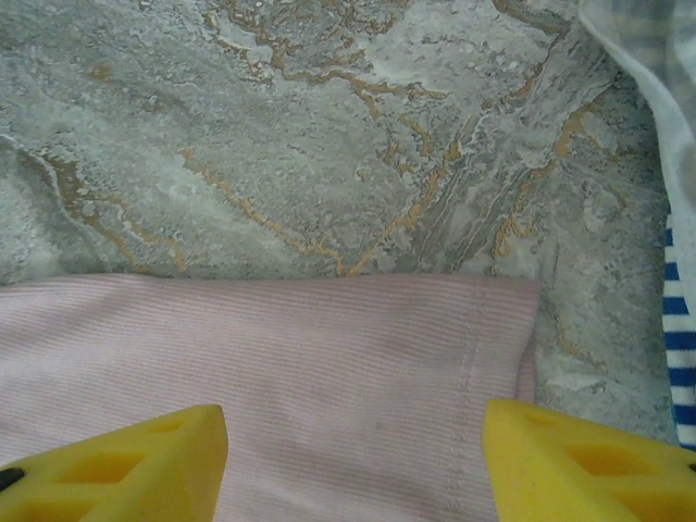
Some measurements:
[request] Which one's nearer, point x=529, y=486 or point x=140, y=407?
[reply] point x=529, y=486
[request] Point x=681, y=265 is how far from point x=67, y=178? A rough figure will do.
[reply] 200 mm
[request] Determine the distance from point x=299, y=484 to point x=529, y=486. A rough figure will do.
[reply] 93 mm
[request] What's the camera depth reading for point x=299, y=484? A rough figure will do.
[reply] 142 mm
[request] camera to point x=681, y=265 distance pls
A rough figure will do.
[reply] 110 mm
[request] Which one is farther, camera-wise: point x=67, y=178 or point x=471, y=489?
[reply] point x=67, y=178
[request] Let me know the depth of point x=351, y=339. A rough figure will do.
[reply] 139 mm
